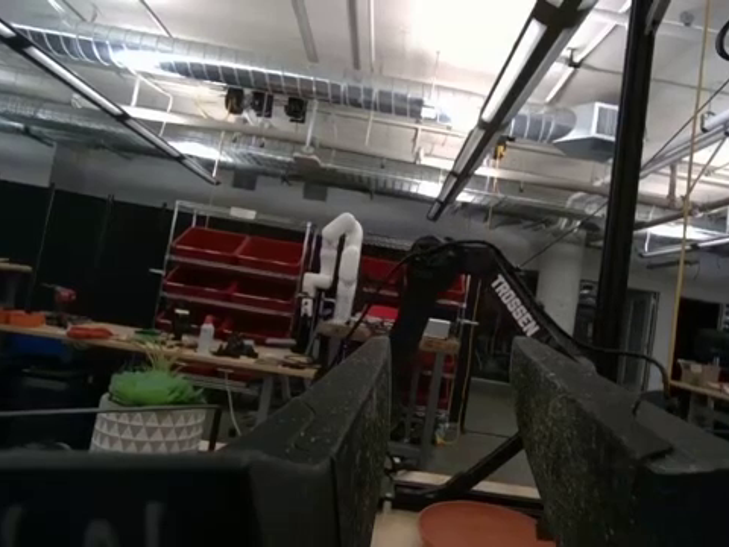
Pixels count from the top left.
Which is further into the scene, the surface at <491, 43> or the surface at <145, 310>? The surface at <145, 310>
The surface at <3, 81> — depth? Approx. 4.31 m
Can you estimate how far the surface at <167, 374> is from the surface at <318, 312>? Approx. 2.22 m
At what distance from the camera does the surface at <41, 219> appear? Approx. 3.71 m
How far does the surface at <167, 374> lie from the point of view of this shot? Approx. 0.70 m
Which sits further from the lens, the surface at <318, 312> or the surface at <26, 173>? The surface at <26, 173>
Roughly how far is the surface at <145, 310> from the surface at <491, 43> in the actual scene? Approx. 2.95 m
